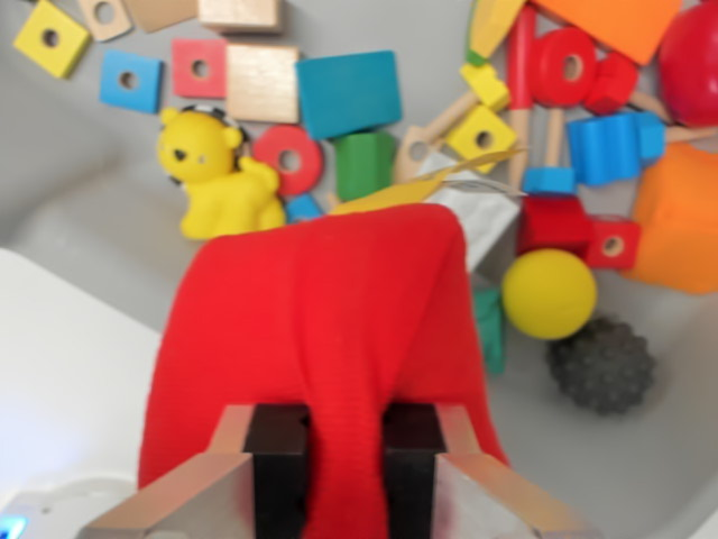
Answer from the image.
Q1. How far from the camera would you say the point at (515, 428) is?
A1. 42.9 centimeters

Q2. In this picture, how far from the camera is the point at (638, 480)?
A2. 38.8 centimeters

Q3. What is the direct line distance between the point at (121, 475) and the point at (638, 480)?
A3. 39.4 centimeters

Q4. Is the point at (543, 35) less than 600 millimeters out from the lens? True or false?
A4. true

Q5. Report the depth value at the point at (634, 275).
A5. 40.5 centimeters

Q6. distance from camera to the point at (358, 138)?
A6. 35.9 centimeters

